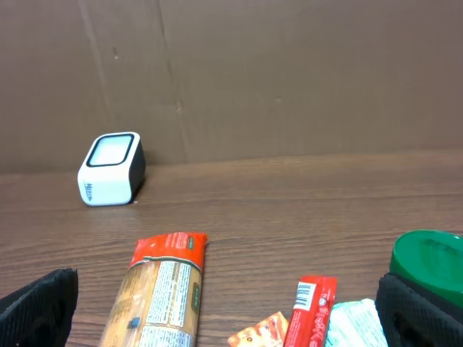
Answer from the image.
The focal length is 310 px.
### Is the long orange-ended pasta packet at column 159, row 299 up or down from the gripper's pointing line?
down

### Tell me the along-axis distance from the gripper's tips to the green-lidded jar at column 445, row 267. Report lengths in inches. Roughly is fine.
4 in

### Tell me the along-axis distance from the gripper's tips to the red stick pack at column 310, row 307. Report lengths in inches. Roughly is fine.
5 in

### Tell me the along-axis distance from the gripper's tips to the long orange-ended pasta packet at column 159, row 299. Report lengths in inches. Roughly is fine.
5 in

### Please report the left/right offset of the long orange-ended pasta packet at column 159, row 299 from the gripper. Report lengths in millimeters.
left by 64 mm

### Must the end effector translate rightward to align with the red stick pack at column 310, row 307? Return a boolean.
true

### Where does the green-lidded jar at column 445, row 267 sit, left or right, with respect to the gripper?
right

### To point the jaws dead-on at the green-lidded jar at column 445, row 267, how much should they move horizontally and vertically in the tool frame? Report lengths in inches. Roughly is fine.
right by 6 in / down by 3 in

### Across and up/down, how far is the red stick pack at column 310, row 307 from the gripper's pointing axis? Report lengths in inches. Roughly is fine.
right by 3 in / down by 5 in

